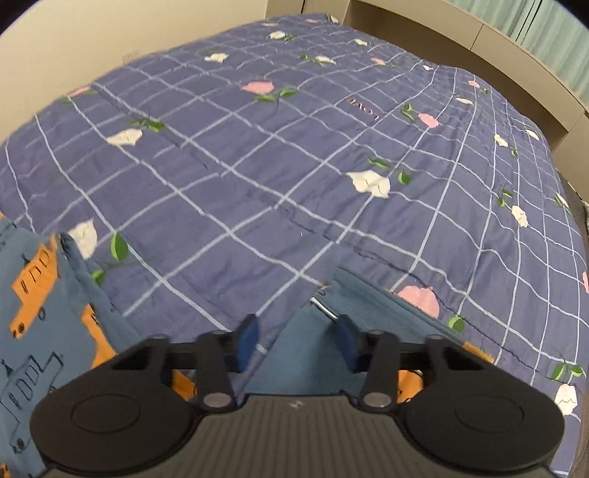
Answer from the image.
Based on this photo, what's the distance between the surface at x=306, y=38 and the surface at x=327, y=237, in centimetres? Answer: 63 centimetres
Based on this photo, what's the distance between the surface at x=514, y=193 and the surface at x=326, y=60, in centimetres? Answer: 44 centimetres
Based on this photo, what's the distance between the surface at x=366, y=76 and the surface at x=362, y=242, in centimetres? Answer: 43 centimetres
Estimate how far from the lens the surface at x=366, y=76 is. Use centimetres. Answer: 46 centimetres
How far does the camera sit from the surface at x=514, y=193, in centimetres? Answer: 33 centimetres
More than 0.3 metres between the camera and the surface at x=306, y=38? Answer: yes
